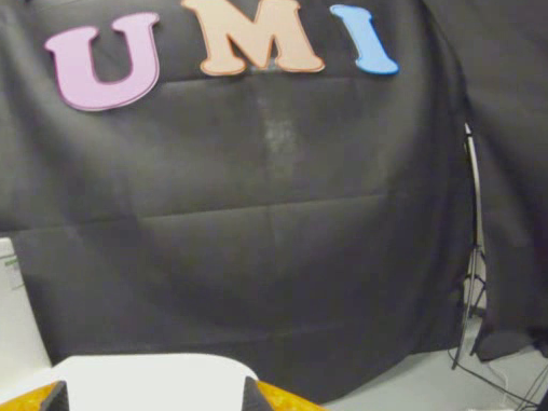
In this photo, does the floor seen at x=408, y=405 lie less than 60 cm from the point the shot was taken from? No.
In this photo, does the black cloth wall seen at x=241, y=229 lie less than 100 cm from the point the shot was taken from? Yes.
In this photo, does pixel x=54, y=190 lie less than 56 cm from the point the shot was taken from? No.
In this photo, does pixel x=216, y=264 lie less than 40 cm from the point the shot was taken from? No.
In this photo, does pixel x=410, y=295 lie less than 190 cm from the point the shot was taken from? Yes.
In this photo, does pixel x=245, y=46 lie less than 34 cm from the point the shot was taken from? No.
